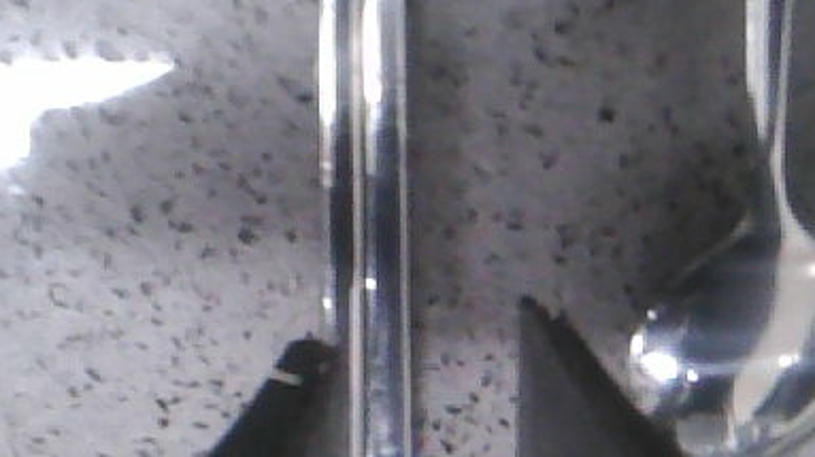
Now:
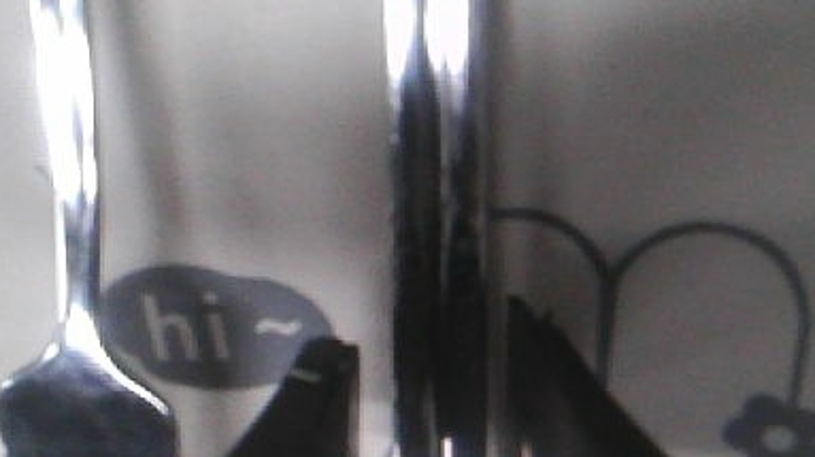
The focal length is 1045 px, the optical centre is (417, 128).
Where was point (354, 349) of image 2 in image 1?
on the gripper
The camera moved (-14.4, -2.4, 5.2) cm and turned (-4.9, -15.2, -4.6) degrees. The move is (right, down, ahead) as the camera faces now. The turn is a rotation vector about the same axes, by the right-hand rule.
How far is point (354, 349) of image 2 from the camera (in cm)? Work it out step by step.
Match in image 1: it moves with the camera, so can't triangulate
Estimated depth ≈ 10.7 cm
